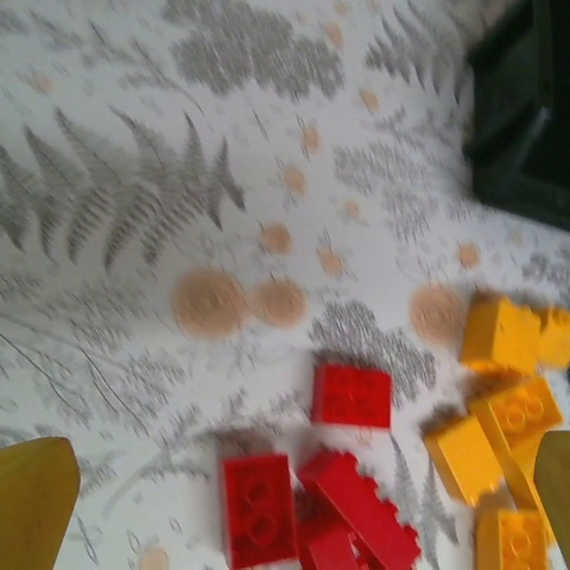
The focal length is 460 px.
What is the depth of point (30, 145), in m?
0.25
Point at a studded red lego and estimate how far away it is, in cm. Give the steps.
Pixel: (349, 397)
Edges: (314, 392), (391, 399)
Span in pixels = √((391 - 314)² + (399 - 392)²) = 77 px
Real span ≈ 4.4 cm
Distance = focal length × real span / span in pixels = 460 × 4.4 / 77 = 26.3 cm
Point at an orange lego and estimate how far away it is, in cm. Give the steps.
Pixel: (463, 457)
Edges: (448, 425), (482, 496)
Span in pixels = √((482 - 448)² + (496 - 425)²) = 79 px
Real span ≈ 4.3 cm
Distance = focal length × real span / span in pixels = 460 × 4.3 / 79 = 25.0 cm
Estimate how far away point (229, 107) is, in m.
0.30
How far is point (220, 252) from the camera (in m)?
0.27
